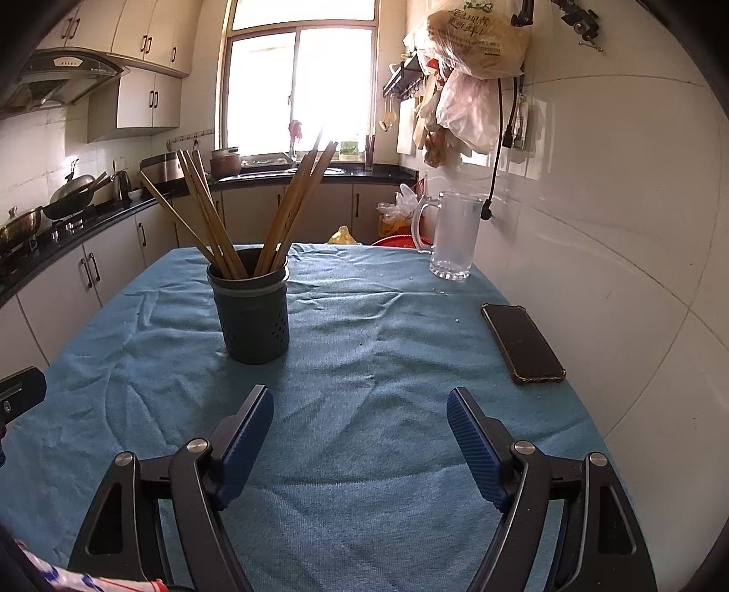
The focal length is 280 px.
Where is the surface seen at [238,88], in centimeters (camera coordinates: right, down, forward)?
(-90.8, -169.9, 143.3)

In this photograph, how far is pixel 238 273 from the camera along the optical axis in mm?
254

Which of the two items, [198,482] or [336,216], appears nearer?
[198,482]

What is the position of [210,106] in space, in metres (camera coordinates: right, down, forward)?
(-1.085, -1.518, 1.397)

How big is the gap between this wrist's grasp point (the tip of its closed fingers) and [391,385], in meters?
0.14

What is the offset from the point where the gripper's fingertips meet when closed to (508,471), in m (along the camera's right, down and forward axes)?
(0.043, 0.010, -0.065)

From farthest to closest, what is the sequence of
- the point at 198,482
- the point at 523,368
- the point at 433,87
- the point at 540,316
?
the point at 433,87, the point at 540,316, the point at 523,368, the point at 198,482

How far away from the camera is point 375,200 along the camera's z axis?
139.8cm

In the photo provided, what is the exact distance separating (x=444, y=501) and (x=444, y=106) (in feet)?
2.60

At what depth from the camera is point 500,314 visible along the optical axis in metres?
0.38

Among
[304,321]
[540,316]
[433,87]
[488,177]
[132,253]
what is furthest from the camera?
[132,253]

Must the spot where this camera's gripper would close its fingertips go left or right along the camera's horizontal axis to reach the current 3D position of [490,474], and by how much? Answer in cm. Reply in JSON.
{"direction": "right", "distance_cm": 3.9}

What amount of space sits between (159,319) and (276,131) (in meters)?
1.94

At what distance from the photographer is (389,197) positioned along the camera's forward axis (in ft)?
4.55

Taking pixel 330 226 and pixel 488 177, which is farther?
pixel 330 226

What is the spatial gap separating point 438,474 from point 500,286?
1.873 feet

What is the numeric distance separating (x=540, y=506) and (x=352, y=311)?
13.24 inches

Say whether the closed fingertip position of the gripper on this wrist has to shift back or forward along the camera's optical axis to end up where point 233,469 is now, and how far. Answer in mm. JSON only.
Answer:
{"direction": "back", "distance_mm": 60}

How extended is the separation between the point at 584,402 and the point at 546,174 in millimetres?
432

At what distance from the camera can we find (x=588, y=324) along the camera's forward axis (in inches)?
13.51

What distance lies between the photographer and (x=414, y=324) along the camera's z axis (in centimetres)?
35.9

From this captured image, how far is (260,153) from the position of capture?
1754 millimetres

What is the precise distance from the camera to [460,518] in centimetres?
15.1

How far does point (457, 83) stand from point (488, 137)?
0.572ft

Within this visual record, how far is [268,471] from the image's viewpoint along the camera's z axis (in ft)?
0.59

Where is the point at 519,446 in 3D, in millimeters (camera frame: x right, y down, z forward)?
(50, 41, 70)

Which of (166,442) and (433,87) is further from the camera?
(433,87)
